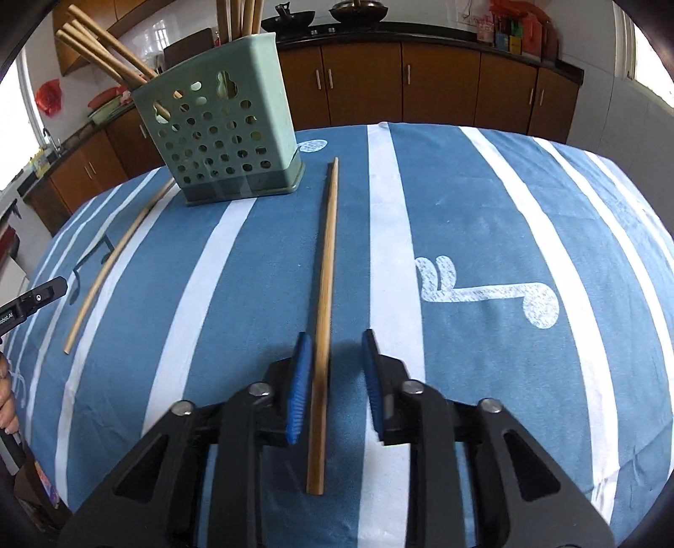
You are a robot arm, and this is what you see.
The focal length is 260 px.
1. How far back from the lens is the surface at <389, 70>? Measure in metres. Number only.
0.945
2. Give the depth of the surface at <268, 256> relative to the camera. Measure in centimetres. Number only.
17.7
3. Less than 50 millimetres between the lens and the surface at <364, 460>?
No.
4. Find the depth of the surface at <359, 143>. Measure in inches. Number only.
10.8
